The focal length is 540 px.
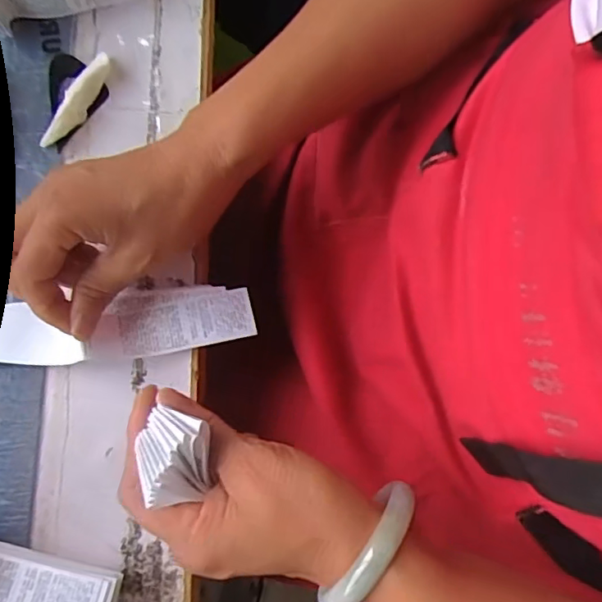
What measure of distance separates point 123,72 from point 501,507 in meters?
0.37

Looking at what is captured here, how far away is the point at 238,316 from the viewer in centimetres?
33.1

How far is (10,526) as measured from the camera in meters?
0.31

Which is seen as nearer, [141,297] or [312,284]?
[141,297]

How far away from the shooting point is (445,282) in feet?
0.95

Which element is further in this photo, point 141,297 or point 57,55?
point 57,55

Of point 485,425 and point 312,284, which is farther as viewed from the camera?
point 312,284

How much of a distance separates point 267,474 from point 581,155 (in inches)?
7.34

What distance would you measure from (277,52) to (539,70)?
0.13 metres

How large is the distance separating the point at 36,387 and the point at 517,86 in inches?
12.43

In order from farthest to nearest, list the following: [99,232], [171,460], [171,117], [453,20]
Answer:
[171,117]
[453,20]
[99,232]
[171,460]

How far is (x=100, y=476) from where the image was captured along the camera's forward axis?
0.32 metres

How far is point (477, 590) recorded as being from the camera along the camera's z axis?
0.25 m

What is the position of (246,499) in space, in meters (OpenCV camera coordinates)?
(-0.024, 0.088, 0.240)

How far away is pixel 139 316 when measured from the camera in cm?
32.2

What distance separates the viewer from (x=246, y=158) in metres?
0.28

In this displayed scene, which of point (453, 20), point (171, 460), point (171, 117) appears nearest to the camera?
point (171, 460)

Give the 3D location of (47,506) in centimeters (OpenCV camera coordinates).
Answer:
(-14.6, 11.8, 31.1)

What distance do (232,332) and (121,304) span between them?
0.224 ft

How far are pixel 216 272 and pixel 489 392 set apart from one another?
20.4cm

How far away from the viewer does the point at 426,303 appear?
0.999 ft

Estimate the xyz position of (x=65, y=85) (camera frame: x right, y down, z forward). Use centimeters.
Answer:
(-16.0, -14.6, 36.5)

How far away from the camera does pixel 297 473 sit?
24.8 centimetres
